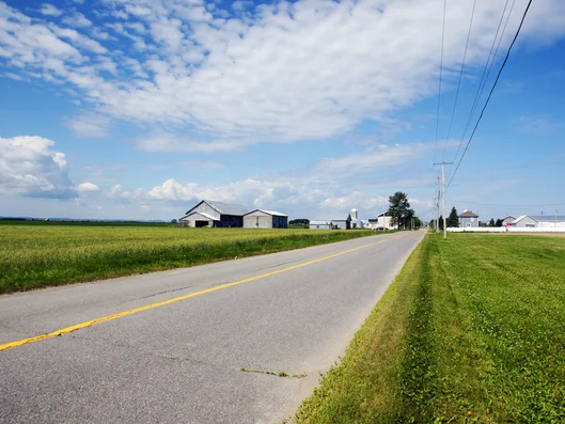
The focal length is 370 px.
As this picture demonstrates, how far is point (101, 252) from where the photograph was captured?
15.8 meters

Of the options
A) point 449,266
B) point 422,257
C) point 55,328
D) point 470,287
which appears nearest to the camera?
point 55,328

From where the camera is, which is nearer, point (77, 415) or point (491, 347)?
point (77, 415)

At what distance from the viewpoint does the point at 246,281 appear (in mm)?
10669

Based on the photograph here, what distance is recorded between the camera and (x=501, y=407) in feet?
10.8

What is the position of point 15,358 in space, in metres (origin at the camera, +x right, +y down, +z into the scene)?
(-3.12, 1.72, 4.43)

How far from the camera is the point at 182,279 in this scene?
36.4 feet

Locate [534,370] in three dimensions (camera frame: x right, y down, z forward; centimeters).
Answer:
(284, 178, 408)

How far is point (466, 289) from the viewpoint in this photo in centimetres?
900

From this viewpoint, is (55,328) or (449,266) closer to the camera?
(55,328)

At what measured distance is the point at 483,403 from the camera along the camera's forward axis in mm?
3369

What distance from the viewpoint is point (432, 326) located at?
5757 millimetres

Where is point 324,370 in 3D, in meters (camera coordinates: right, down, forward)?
(0.51, 1.94, 4.52)

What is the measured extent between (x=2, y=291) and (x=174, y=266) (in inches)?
238

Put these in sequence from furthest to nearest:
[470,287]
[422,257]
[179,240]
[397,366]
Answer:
[179,240] > [422,257] > [470,287] > [397,366]

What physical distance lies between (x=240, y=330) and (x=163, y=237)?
31318 mm

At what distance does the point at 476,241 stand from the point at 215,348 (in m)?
34.2

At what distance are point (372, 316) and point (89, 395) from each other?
4741mm

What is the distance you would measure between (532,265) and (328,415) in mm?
14597

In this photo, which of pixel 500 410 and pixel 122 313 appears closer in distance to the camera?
pixel 500 410

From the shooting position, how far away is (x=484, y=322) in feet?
19.8

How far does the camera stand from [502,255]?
18627 mm

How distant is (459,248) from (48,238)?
102 feet
